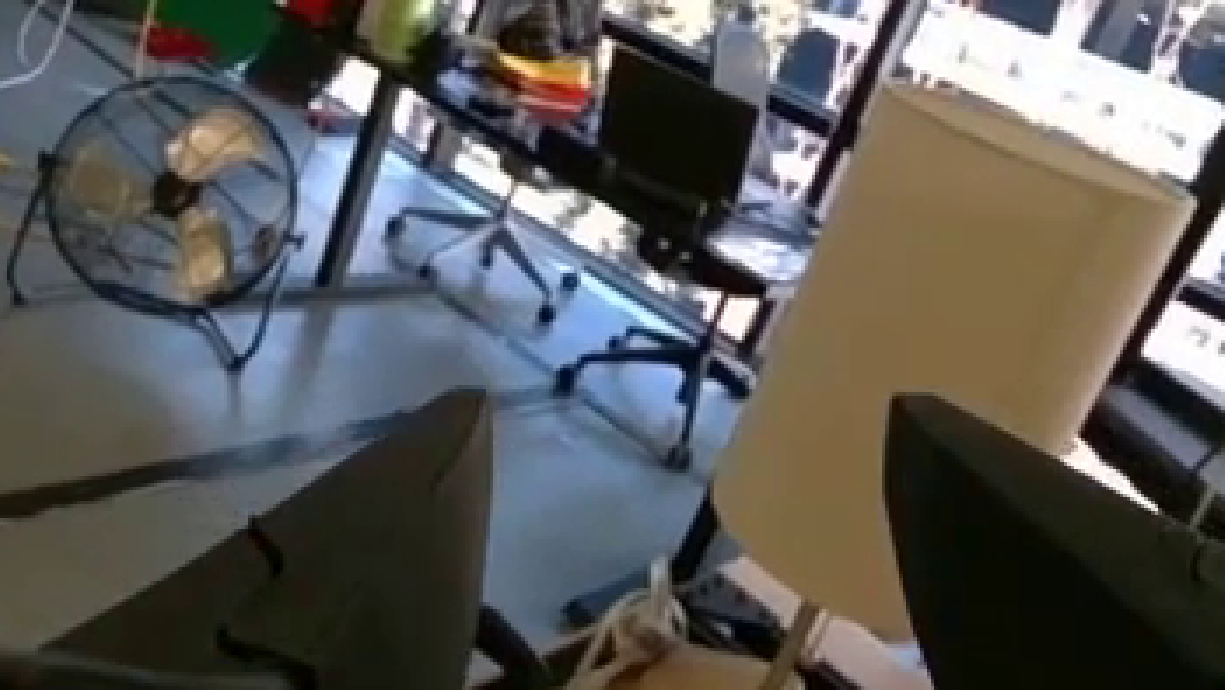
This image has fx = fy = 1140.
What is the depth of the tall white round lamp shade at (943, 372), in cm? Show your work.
Real size ≈ 14.7 cm
Edges: (788, 302), (1075, 432)
Size in pixels = √((1075 - 788)² + (432 - 302)²) = 315 px
Distance from the camera = focal length × real size / size in pixels = 1140 × 14.7 / 315 = 53.2 cm
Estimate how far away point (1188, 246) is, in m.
1.257
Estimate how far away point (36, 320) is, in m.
2.525
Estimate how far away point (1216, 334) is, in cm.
292.3
